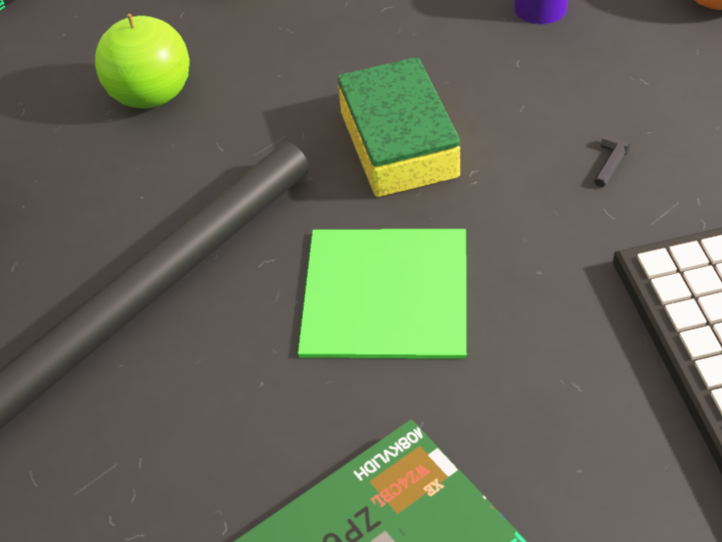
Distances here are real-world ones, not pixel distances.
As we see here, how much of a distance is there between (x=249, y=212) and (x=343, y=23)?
20.7cm

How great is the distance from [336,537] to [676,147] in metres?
0.34

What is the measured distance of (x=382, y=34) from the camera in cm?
77.1

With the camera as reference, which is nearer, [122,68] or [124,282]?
[124,282]

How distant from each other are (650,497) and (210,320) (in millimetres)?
258

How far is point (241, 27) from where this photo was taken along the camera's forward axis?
2.584 feet

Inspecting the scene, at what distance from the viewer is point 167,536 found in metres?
0.53

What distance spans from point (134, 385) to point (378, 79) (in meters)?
0.25

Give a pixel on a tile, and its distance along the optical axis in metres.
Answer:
(385, 294), 0.611 metres

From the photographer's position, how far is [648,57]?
2.415 ft

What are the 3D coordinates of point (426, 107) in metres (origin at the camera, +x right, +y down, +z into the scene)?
(0.041, -0.102, 0.669)

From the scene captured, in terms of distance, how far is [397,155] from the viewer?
0.64 m

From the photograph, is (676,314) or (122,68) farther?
(122,68)

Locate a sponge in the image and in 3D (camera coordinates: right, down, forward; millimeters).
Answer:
(399, 126), at (23, -88, 659)

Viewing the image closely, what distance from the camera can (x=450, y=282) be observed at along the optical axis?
61.4cm

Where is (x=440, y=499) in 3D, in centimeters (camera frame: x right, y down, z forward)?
(3.8, 10.9, 51.4)

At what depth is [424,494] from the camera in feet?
1.69

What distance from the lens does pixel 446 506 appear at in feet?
1.68

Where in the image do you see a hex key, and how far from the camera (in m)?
(612, 159), 0.664 m
